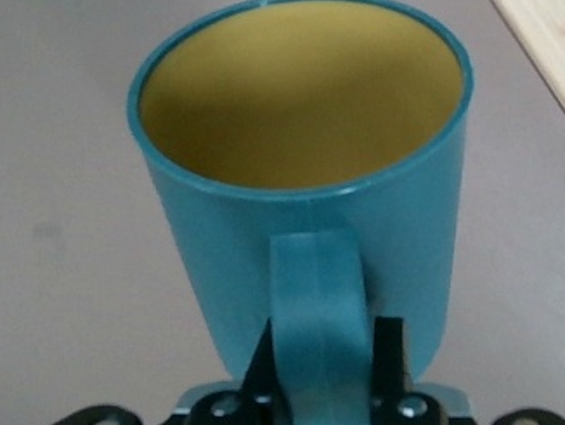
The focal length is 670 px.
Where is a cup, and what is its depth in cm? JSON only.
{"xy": [295, 120], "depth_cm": 20.8}
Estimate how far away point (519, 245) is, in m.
0.491
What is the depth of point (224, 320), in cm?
16.5
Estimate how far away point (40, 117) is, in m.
0.475
